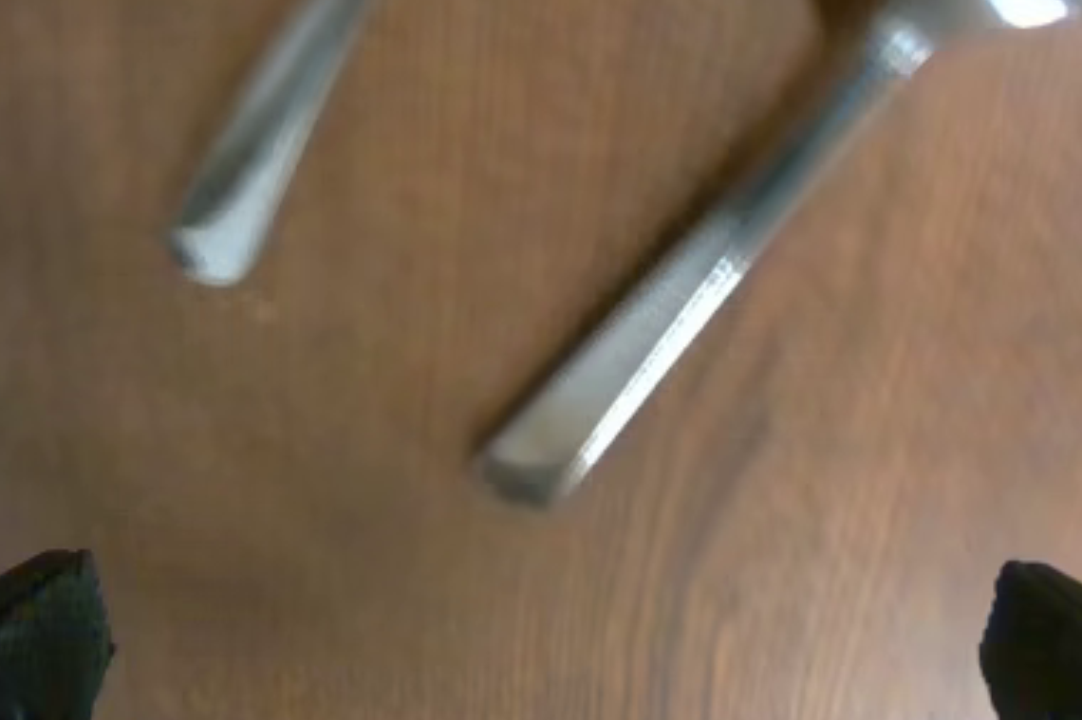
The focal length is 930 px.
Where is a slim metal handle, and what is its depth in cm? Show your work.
Location: (556, 436)
Endpoints: (504, 494), (926, 46)
Apparent size = sqrt((926 - 504)**2 + (494 - 46)**2) = 615 px
True size ~ 12.2 cm
Depth = focal length * true size / apparent size = 930 * 12.2 / 615 = 18.4 cm
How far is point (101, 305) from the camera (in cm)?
19.7
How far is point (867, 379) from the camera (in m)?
0.182
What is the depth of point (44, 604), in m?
0.084
